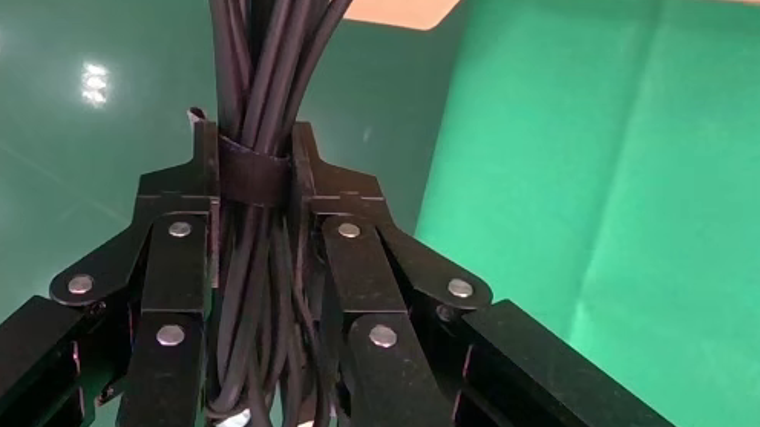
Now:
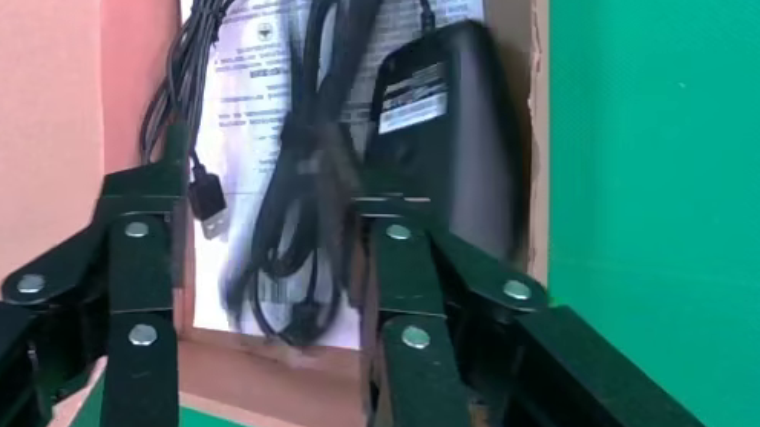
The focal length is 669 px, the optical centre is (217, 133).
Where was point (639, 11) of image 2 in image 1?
out of view
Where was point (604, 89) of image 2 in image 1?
out of view
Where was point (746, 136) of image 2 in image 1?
out of view
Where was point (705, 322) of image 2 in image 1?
out of view
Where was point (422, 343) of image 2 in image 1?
on the gripper
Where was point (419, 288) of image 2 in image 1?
on the gripper
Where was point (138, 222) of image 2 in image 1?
on the gripper
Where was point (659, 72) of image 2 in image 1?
out of view
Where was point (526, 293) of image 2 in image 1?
on the gripper
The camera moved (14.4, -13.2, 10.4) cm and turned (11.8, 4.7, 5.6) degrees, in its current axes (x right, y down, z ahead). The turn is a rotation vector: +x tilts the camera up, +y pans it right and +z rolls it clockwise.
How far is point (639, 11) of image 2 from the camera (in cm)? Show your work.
In image 1: out of view, so can't triangulate
Depth by eye ≈ 22.8 cm
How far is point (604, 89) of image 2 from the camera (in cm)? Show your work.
In image 1: out of view, so can't triangulate
Depth by eye ≈ 23.4 cm
